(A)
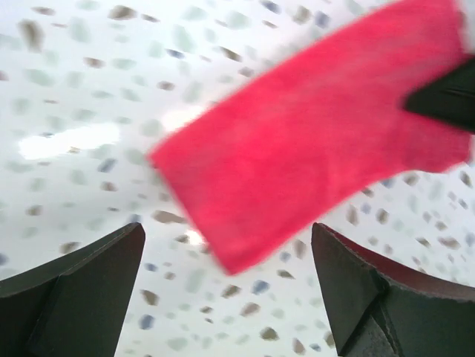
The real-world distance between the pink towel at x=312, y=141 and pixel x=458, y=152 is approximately 131 mm.
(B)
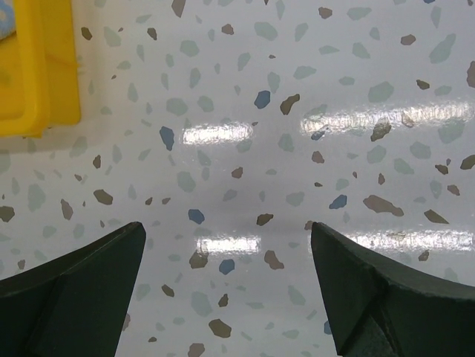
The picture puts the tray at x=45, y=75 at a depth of 212 mm.
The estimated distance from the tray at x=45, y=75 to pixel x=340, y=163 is 234 mm.
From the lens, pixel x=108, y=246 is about 109 mm away.
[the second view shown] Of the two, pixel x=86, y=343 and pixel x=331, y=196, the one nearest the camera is pixel x=86, y=343.
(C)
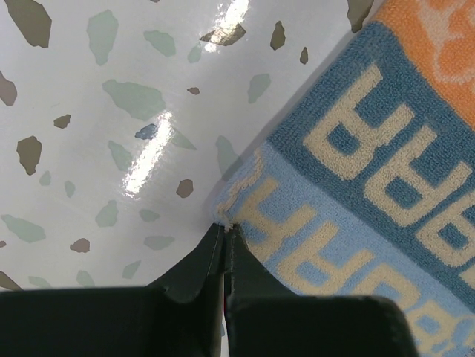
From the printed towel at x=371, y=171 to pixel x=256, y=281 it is 87 mm.
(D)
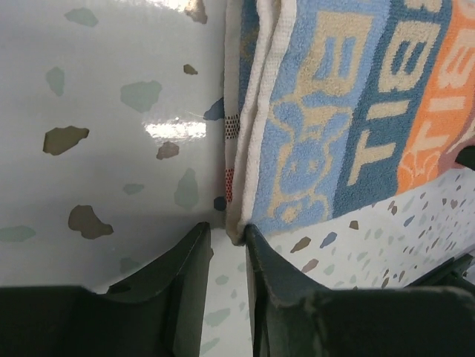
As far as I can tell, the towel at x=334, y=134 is 152 mm from the camera.
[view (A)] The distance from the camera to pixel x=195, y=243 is 293 mm.
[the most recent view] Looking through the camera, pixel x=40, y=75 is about 88 mm away.
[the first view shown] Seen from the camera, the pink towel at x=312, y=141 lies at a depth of 284 mm.
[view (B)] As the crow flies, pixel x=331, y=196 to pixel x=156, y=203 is 151 mm.
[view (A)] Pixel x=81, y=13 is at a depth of 254 mm.
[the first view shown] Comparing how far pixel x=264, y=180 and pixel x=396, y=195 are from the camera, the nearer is pixel x=264, y=180.
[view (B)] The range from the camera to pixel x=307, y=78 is 231 mm.
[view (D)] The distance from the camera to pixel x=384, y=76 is 153 mm.
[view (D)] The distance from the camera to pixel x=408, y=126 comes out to 190 mm.
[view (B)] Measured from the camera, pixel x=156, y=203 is 261 mm away.
